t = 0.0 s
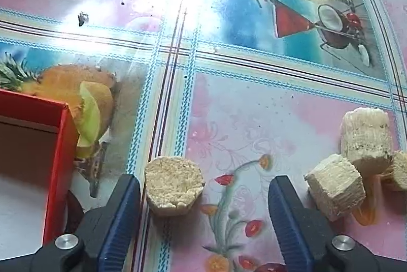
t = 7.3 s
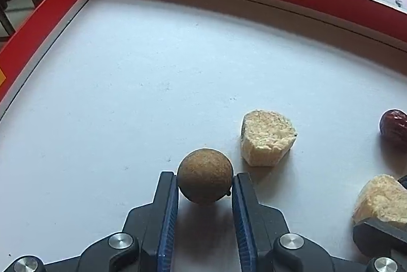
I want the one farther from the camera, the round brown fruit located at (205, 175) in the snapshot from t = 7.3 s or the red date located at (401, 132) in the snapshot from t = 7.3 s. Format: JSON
{"estimate": "red date"}
